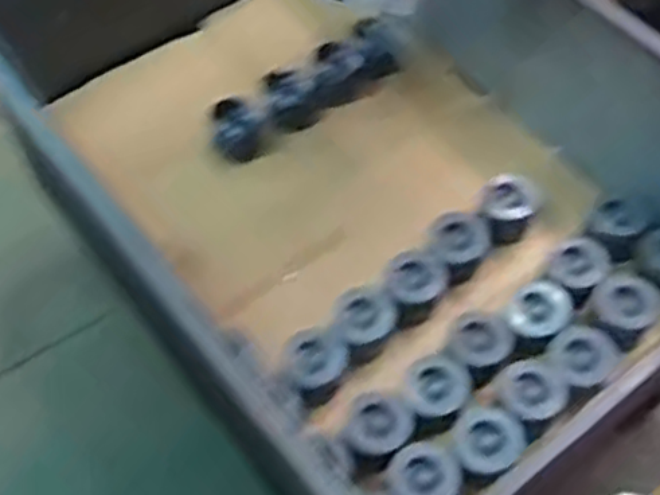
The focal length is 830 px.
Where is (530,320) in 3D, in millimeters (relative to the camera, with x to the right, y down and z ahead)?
(285, 104, 1182)

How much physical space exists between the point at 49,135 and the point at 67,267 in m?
0.851

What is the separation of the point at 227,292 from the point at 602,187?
0.642 m

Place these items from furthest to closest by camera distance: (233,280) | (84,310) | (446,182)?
(84,310) → (446,182) → (233,280)

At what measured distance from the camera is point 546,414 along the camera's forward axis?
109.7cm

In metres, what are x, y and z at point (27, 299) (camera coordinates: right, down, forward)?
(-0.663, 0.113, 1.818)

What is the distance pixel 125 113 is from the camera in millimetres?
1361

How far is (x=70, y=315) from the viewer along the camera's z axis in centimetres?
186.8

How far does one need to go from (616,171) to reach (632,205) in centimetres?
6.1

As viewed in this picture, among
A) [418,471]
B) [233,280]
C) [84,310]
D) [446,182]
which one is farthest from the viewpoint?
[84,310]

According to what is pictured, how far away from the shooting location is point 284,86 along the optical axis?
145.4 cm

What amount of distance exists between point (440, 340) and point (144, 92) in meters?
0.639

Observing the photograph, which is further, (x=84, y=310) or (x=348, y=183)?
(x=84, y=310)

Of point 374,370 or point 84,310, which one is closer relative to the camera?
point 374,370

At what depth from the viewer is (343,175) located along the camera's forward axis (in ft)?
4.837

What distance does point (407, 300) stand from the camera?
4.025 feet

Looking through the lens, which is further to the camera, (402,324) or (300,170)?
(300,170)

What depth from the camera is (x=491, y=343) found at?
1162 millimetres

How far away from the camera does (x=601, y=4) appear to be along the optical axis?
1.209 meters

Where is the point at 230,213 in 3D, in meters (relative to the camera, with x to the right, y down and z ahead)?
(-0.167, -0.058, 1.397)

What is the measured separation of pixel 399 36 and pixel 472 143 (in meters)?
0.245

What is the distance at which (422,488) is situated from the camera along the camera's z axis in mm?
1058

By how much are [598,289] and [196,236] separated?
0.631 m
